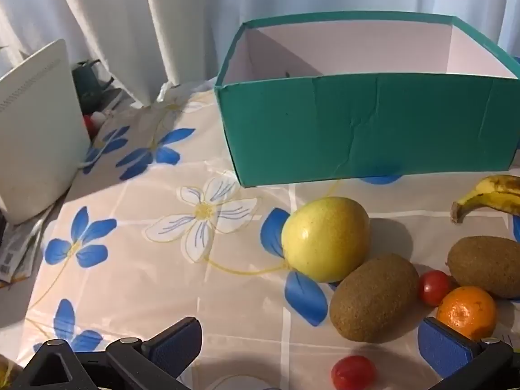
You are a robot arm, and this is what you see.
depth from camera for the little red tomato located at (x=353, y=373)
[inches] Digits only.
7.5
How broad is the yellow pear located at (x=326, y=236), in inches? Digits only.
2.4
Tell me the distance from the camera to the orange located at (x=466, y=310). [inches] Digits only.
7.5
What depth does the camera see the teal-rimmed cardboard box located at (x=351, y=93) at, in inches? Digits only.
9.7
